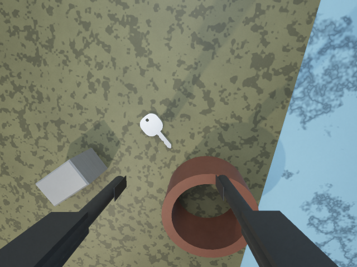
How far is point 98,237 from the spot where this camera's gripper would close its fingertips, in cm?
18.1

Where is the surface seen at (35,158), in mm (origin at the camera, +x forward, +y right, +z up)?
(233, -192, -33)

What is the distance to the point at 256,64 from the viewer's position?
0.597ft

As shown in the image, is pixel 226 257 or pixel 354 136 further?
pixel 226 257

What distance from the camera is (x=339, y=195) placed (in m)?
0.208

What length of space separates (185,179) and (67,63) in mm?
188

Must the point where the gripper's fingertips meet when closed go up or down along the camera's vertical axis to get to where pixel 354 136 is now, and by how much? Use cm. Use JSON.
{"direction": "up", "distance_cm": 4.1}

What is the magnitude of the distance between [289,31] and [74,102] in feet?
0.814

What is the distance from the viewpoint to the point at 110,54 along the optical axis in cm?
19.4

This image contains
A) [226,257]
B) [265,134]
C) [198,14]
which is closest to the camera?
[198,14]

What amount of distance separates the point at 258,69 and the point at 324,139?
0.358 ft

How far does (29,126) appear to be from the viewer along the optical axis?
0.223m

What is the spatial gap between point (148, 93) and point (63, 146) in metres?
0.132

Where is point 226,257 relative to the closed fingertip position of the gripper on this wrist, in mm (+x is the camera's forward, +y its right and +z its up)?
(80, 73, -128)

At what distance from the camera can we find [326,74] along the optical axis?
0.180m

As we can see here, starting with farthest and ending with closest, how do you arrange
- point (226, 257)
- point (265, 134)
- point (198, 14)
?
point (226, 257), point (265, 134), point (198, 14)

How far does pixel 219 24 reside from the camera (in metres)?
0.177

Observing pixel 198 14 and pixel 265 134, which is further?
pixel 265 134

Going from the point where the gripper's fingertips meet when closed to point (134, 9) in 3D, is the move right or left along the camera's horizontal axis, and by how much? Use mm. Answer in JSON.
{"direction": "left", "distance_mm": 39}

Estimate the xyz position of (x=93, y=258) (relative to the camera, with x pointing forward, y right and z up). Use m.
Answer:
(0.263, -0.130, -0.190)

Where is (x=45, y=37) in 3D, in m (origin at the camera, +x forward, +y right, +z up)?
(0.196, -0.150, 0.108)

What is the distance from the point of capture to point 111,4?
182mm

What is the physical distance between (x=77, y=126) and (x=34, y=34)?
0.112m

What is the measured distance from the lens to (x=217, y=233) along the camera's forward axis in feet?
0.661

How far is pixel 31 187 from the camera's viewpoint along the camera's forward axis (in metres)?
0.244

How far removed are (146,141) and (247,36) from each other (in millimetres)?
158

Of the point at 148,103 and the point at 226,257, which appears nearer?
the point at 148,103
